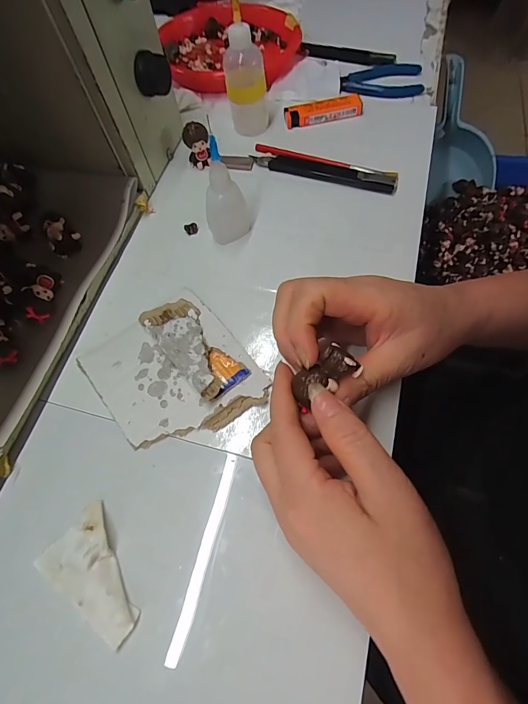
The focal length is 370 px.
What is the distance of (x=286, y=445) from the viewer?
189 mm

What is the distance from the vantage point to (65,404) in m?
0.277

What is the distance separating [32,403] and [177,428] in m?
0.109

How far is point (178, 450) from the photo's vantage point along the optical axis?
25.5 centimetres

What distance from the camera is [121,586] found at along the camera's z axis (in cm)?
21.9

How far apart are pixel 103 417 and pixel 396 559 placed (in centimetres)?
21.0

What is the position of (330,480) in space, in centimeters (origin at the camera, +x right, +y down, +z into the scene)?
(3.2, 6.2, 17.8)

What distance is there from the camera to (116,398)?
0.272 m

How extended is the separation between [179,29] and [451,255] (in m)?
0.556

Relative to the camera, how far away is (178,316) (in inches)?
11.59

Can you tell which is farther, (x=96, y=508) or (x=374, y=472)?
(x=96, y=508)

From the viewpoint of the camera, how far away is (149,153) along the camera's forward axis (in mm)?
346

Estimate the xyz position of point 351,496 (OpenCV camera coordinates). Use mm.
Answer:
(41, 67, 173)

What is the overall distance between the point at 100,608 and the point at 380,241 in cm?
33.1

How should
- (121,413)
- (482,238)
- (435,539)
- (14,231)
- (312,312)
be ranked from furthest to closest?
(482,238), (14,231), (121,413), (312,312), (435,539)

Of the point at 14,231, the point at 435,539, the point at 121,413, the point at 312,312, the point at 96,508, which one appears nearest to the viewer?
the point at 435,539

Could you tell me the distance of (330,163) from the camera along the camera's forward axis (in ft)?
1.168

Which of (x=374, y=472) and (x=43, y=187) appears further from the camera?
(x=43, y=187)

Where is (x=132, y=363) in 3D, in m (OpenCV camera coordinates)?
(-0.100, 0.009, 0.283)

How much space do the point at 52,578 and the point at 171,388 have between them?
133 mm

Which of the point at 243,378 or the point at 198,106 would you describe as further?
the point at 198,106

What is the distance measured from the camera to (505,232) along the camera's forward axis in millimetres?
690
